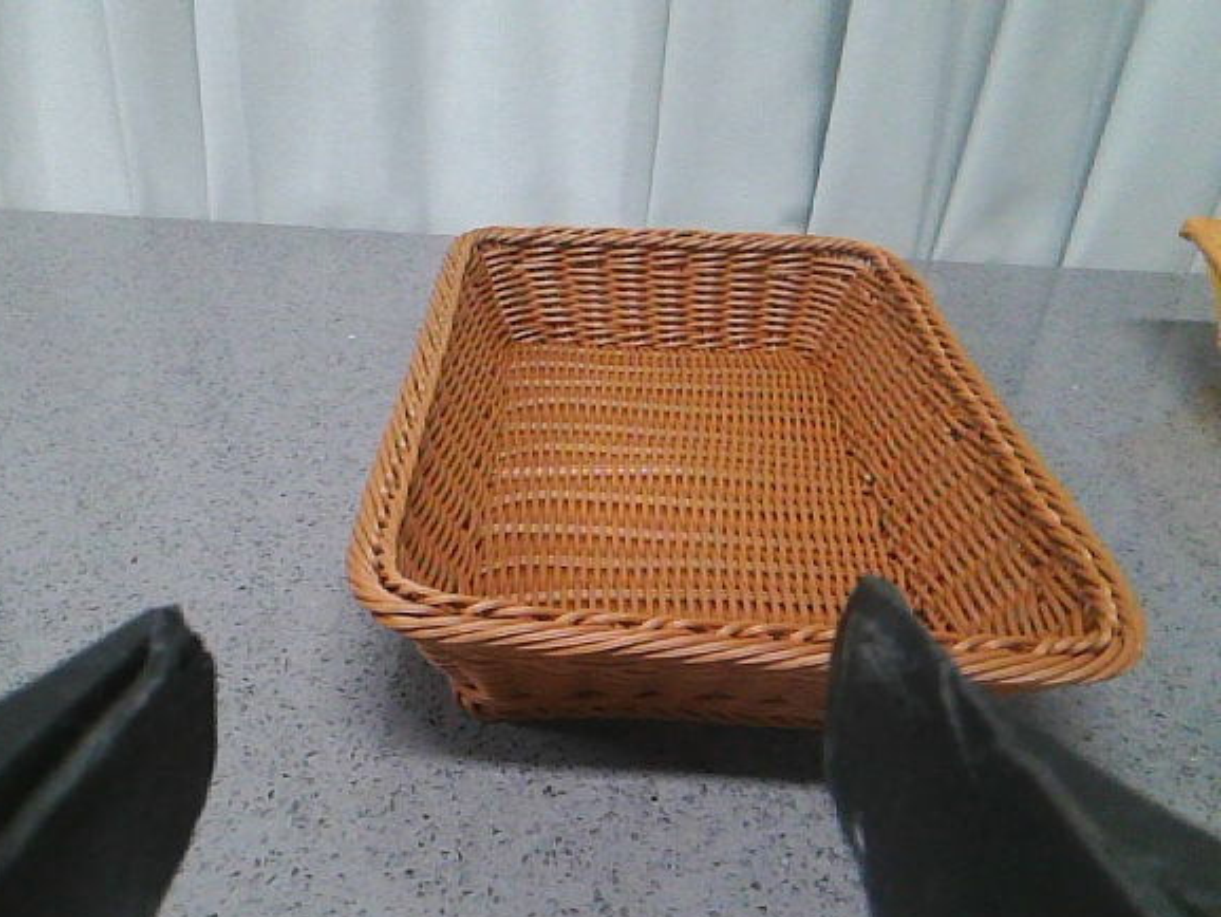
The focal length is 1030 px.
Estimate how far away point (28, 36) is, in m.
0.69
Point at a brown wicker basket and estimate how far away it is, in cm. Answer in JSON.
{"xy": [660, 438], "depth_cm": 50.4}
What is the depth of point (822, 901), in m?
0.30
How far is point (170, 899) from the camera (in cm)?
29.1
